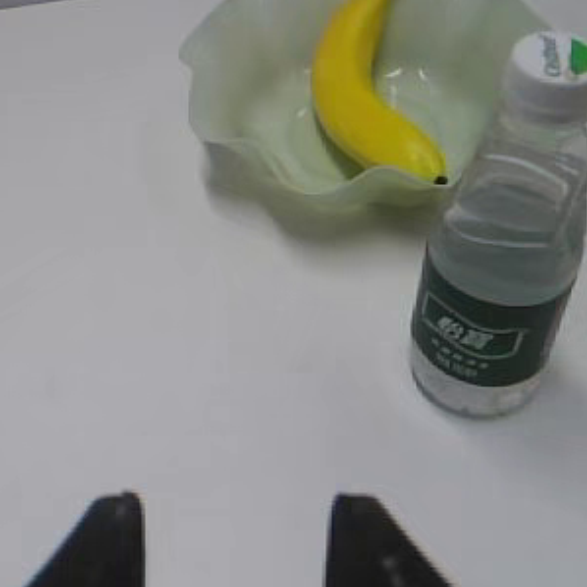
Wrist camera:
Estimate the distance between the camera and the white cap.
(1) 28.9 cm
(2) 56.7 cm
(3) 111.3 cm
(1) 28.9 cm

Estimate the distance between the camera and the bottle.
(1) 68.7 cm
(2) 15.9 cm
(3) 33.0 cm
(3) 33.0 cm

Estimate the distance between the camera and the banana.
(1) 86.5 cm
(2) 16.1 cm
(3) 28.2 cm
(4) 49.4 cm
(4) 49.4 cm

Set the gripper width for the bottle: how wide is it?
(1) 8.2 cm
(2) 2.7 cm
(3) 1.5 cm
(4) 4.7 cm
(4) 4.7 cm

